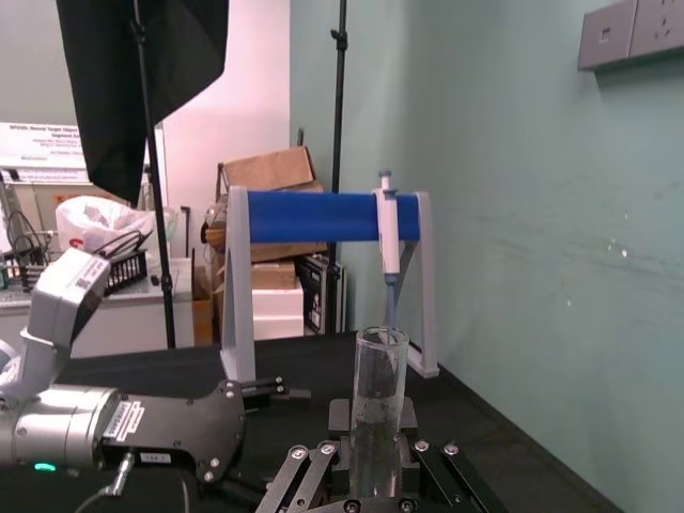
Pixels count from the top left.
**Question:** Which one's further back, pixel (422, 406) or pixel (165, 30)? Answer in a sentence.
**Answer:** I'd go with pixel (165, 30).

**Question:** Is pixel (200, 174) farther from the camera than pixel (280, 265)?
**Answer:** Yes

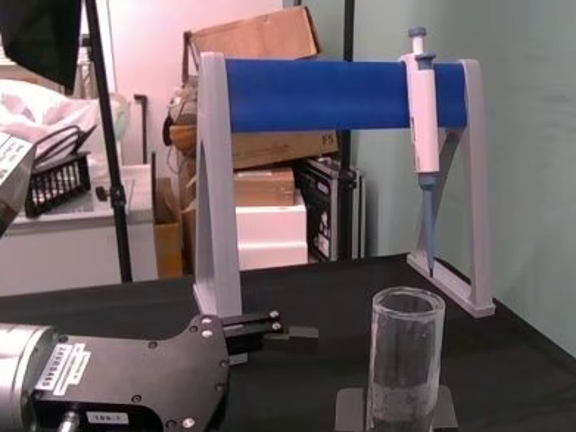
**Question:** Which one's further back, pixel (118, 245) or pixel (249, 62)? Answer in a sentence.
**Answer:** I'd go with pixel (118, 245).

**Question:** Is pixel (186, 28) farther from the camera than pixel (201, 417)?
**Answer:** Yes

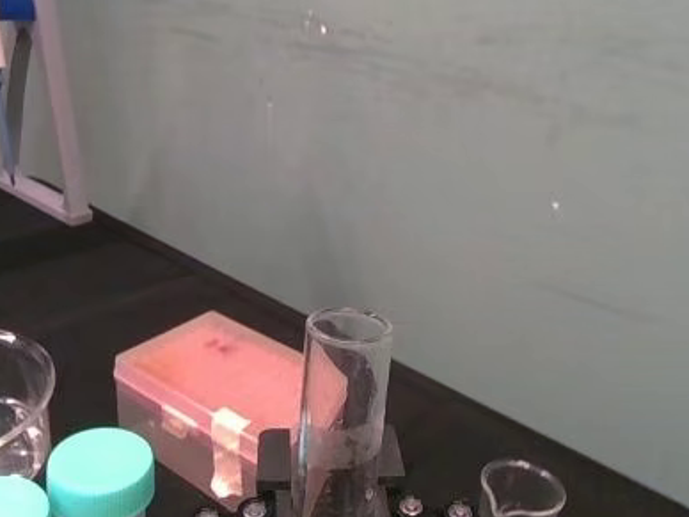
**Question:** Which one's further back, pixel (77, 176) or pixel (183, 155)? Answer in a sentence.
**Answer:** I'd go with pixel (183, 155).

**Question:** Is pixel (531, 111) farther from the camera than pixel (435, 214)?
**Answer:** No

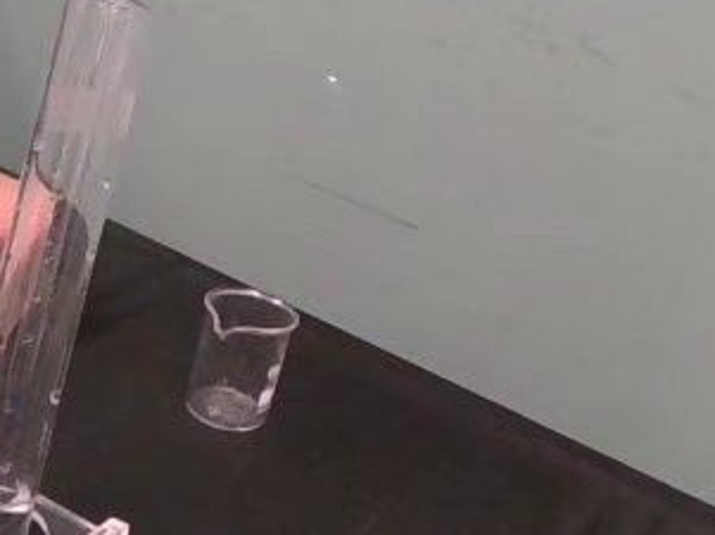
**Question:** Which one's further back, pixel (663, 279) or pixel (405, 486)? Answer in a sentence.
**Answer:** I'd go with pixel (663, 279).

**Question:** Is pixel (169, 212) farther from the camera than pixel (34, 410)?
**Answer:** Yes

